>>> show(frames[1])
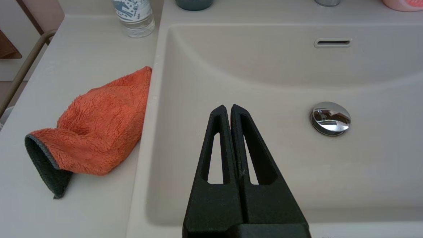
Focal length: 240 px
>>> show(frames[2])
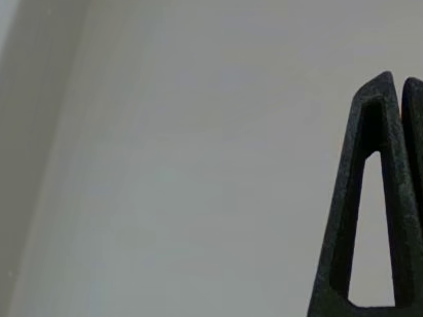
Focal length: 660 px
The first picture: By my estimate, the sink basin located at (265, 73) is 19 inches from the camera.
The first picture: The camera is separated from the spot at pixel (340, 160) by 15 inches.
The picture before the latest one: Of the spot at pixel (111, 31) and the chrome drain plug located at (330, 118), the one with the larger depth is the spot at pixel (111, 31).
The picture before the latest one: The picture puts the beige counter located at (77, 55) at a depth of 20 inches.
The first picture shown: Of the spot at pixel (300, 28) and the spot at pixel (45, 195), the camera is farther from the spot at pixel (300, 28).
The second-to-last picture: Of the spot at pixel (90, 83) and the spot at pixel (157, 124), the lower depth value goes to the spot at pixel (157, 124).
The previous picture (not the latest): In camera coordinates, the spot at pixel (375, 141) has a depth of 16 inches.
